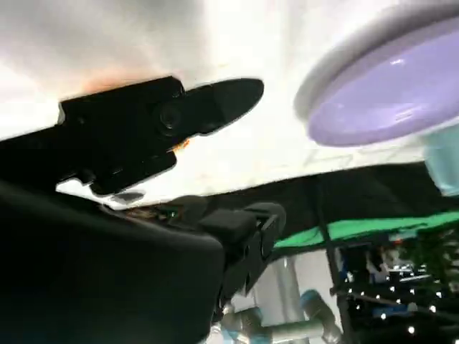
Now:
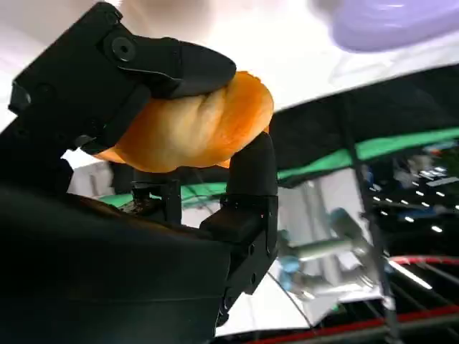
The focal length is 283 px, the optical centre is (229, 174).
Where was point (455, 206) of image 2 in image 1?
[428, 306]
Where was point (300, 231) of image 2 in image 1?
[273, 310]
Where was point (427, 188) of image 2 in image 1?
[399, 284]
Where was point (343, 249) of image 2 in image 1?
[313, 333]
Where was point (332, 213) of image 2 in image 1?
[304, 294]
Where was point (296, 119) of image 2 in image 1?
[276, 196]
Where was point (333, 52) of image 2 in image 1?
[308, 143]
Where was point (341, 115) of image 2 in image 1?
[315, 197]
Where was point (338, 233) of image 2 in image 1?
[309, 314]
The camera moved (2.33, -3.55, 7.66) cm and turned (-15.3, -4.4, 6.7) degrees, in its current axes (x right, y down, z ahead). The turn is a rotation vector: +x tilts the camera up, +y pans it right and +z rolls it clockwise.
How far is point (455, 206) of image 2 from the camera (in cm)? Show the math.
In image 1: (428, 306)
Lens distortion: small
With the camera's turn undone = (428, 306) rotated by (15.3, 4.4, -6.7) degrees = (456, 203)
Shift in y = 203 - 206 = -3 px, too small to triangulate
Depth ≈ 454.6 cm
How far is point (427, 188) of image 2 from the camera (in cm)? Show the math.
In image 1: (399, 284)
Lens distortion: small
With the camera's turn undone = (399, 284) rotated by (15.3, 4.4, -6.7) degrees = (427, 186)
Shift in y = 186 - 188 = -2 px, too small to triangulate
Depth ≈ 463.4 cm
